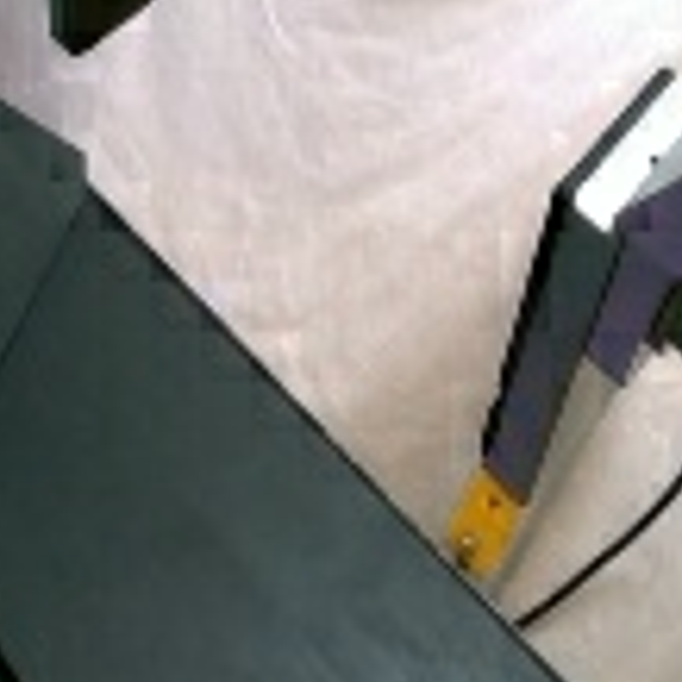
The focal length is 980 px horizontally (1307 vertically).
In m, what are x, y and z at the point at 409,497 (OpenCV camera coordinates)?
(0.043, 0.075, 0.630)

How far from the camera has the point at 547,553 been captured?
603mm

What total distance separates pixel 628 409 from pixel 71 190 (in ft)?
1.200

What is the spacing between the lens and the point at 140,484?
1.729 feet

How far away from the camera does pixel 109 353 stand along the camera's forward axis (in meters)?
0.574

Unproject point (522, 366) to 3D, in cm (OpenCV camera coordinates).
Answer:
(2.3, 0.3, 13.2)

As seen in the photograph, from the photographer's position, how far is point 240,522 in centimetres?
52.1

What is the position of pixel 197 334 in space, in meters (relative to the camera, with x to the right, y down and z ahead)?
(-0.088, -0.003, 0.590)

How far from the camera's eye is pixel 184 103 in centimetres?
73.8

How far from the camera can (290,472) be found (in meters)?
0.544

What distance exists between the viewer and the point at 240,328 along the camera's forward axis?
0.685m

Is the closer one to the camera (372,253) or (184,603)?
(184,603)

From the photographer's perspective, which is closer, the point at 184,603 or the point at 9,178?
the point at 184,603

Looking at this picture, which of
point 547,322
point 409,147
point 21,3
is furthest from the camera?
point 21,3

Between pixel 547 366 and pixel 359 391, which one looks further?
pixel 359 391

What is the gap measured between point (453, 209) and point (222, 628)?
27.6 centimetres

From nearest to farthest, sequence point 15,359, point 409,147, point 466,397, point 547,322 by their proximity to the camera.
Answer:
1. point 547,322
2. point 15,359
3. point 466,397
4. point 409,147

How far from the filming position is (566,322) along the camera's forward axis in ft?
0.411

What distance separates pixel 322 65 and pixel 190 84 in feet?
0.342

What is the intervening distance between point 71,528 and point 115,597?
0.041 metres

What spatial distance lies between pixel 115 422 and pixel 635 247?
1.525 ft

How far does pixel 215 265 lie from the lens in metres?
0.702
